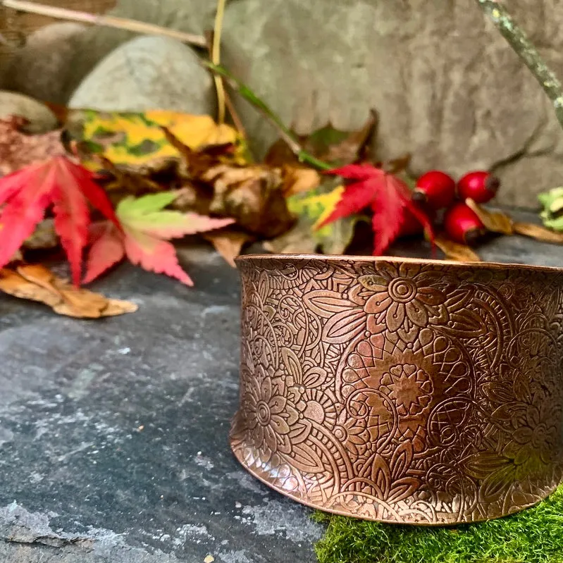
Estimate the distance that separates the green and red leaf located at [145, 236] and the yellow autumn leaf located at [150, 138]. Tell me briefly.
I get 4.2 cm.
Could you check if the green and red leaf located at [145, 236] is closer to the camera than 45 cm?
Yes
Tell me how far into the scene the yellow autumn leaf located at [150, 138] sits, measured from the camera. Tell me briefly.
27.8 cm from the camera.
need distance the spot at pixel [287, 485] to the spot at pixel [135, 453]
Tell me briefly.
Best guess: 4.0 cm.
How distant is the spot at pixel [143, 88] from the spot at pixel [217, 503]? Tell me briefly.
~16.3 cm
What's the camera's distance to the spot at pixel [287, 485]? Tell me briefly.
Close to 18.8 cm.
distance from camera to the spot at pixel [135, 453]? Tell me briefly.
About 20.0 cm.
